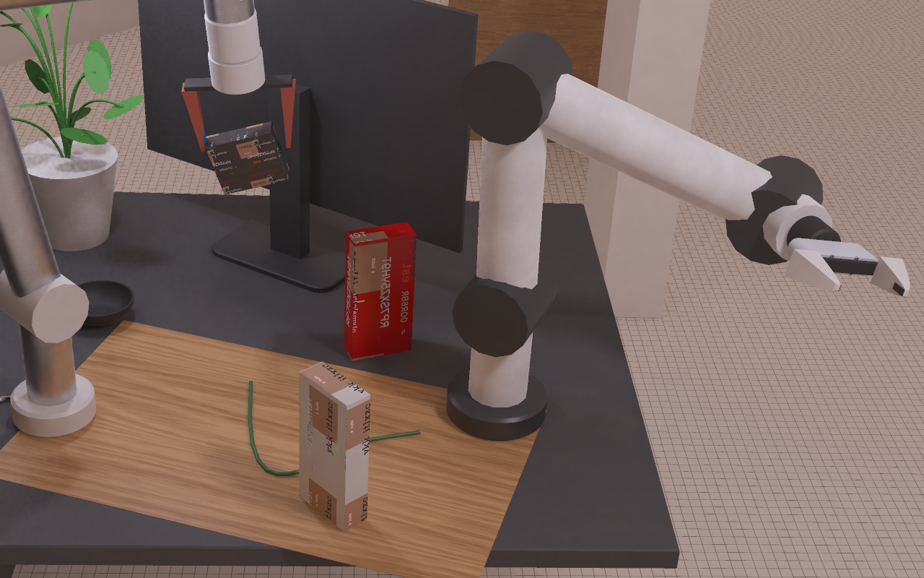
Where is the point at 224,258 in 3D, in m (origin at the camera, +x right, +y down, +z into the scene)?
(-0.360, -0.046, 2.106)

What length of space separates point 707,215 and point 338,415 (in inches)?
96.53

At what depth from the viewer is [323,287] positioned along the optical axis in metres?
2.040

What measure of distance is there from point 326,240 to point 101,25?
9.215 feet

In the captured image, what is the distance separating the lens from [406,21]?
185.3cm

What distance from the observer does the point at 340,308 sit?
79.10 inches

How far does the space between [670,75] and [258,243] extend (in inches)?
48.26

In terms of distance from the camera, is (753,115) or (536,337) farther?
(753,115)

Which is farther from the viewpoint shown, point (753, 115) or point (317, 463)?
point (753, 115)

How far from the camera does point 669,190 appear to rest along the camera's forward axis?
164.5cm

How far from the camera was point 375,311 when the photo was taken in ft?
6.131

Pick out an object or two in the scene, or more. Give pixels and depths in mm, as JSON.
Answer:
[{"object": "box", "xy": [247, 157], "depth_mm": 1804}, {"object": "bowl", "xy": [107, 301], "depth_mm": 1976}]

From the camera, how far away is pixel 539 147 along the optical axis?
1592mm

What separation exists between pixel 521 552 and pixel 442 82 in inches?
25.42

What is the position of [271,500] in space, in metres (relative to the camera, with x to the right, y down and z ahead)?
(-0.225, 0.248, 1.639)

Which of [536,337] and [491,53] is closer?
[491,53]

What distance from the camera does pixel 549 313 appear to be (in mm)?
2030

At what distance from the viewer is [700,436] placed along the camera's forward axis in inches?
116.07
